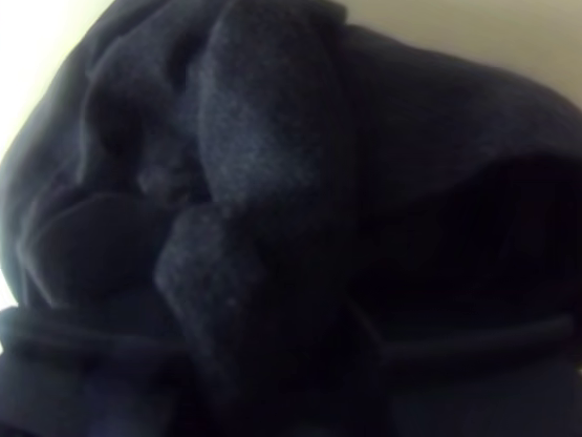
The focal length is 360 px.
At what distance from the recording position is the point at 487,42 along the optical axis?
3.52 inches

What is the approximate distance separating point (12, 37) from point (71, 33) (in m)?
0.119

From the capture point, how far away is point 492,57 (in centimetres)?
8.9

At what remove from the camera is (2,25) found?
0.224 metres

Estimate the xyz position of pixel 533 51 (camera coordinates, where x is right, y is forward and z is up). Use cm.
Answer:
(7.6, 8.4, 4.9)

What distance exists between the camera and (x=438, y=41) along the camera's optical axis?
0.094 m

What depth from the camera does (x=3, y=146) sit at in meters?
0.176

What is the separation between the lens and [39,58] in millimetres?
175

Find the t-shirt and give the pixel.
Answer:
(276, 133)

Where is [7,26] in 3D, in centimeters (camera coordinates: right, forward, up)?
(-26.1, 21.6, 16.4)

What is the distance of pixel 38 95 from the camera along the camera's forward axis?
0.167m

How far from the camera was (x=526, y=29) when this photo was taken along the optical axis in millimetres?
85
